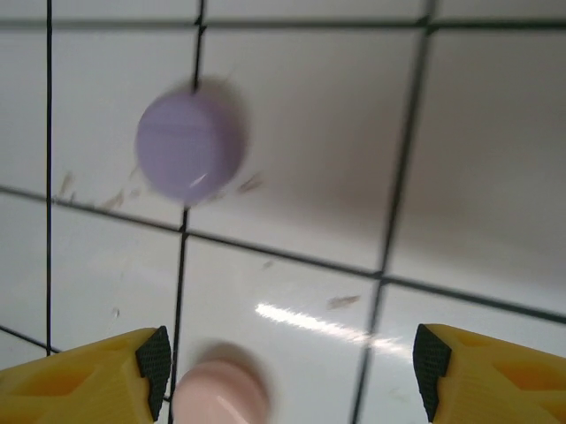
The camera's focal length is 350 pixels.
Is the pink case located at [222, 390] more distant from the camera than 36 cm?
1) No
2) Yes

1

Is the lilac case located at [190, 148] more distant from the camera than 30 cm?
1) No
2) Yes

1

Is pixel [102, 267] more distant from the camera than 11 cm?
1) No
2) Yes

2

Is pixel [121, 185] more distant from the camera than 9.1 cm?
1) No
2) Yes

2

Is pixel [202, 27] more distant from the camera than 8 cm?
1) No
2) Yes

2

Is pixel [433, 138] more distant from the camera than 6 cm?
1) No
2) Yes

2

